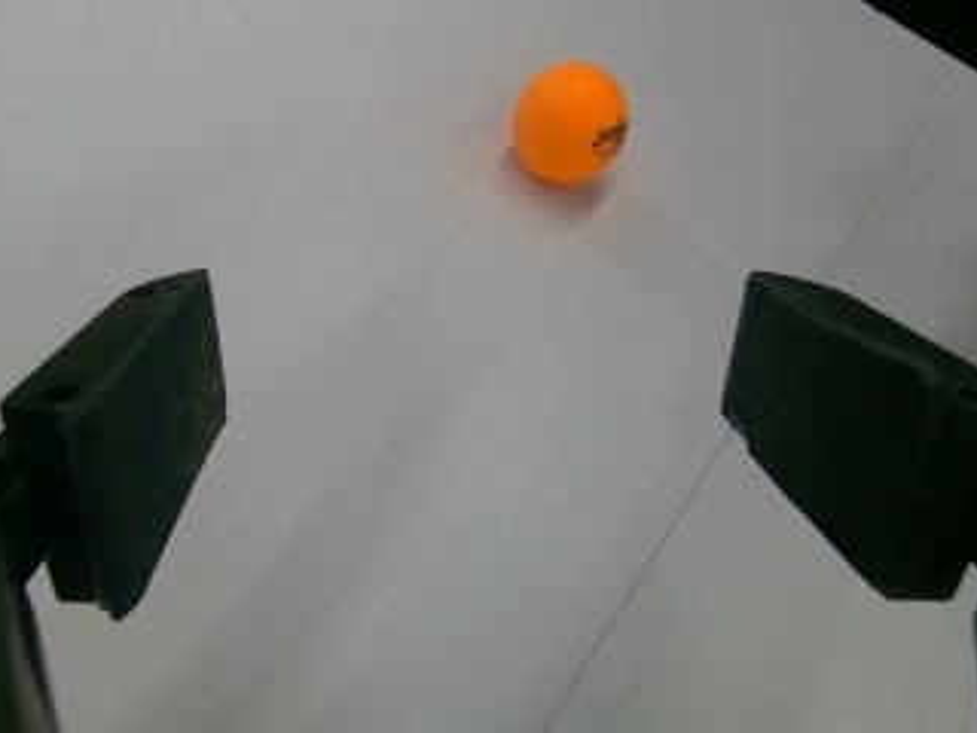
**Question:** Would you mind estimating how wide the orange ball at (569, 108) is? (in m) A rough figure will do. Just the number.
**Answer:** 0.04

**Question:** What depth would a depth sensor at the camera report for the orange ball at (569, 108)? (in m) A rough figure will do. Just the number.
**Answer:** 0.22

